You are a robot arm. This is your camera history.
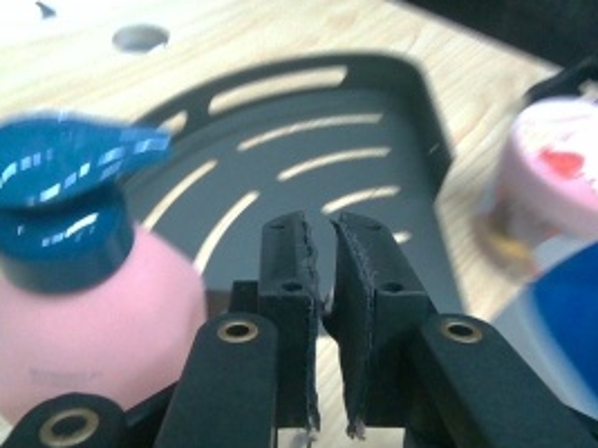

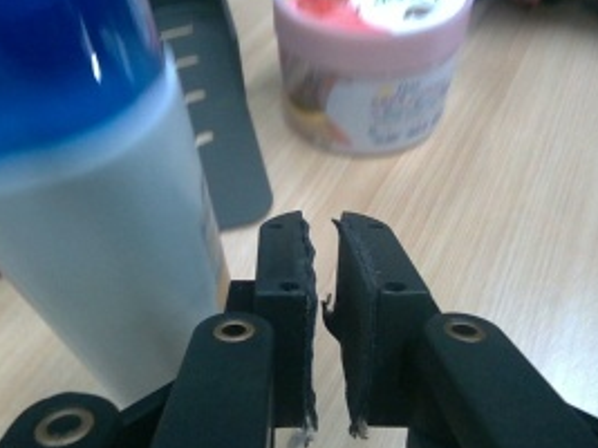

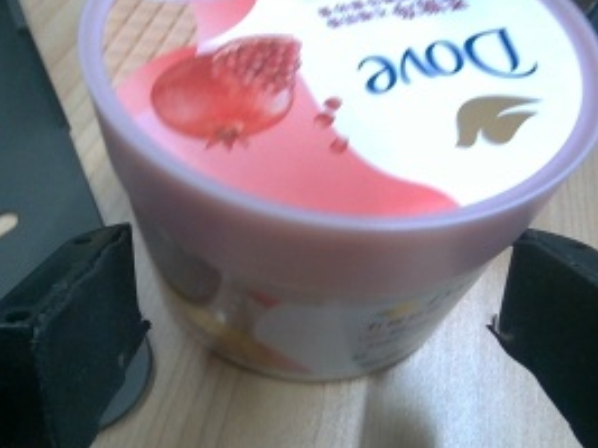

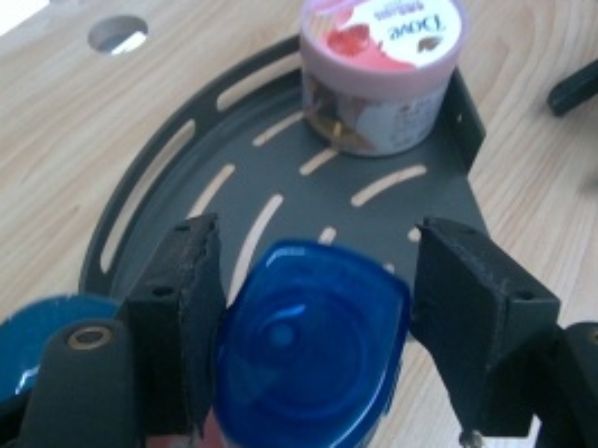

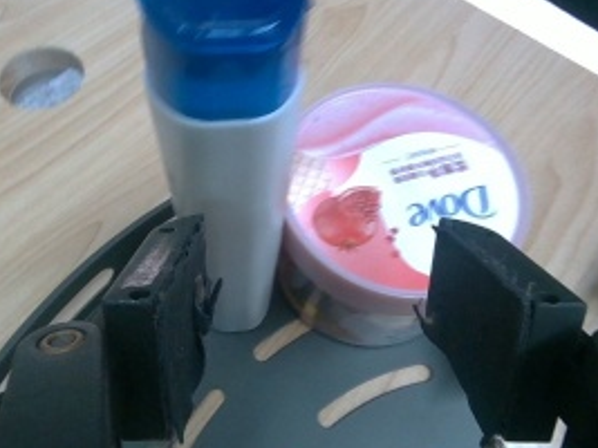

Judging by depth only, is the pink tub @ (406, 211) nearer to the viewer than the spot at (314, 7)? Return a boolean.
True
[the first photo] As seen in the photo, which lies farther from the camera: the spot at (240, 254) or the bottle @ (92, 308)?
The spot at (240, 254).
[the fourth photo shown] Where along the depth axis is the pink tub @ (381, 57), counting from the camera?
26.9 cm.
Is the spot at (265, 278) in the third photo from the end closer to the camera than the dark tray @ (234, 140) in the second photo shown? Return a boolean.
True
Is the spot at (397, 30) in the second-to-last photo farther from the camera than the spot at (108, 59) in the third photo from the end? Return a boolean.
True
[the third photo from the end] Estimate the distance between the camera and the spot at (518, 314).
8.5 cm.
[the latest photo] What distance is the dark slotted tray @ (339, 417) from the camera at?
21.0 cm.
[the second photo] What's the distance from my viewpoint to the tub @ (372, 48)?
21.4 cm.
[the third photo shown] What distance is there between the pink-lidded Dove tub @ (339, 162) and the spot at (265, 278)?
2.3 cm.
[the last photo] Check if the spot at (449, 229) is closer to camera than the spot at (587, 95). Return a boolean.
True
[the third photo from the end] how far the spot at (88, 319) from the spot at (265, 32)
6.0 cm.
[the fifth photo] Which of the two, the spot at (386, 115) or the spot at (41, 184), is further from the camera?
The spot at (41, 184).
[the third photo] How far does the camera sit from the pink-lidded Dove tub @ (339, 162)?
7.4 cm.
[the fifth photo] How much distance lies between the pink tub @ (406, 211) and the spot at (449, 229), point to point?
8.0 cm.
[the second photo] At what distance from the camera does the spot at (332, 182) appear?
25.2 cm.
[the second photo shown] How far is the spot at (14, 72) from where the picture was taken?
6.7 cm.
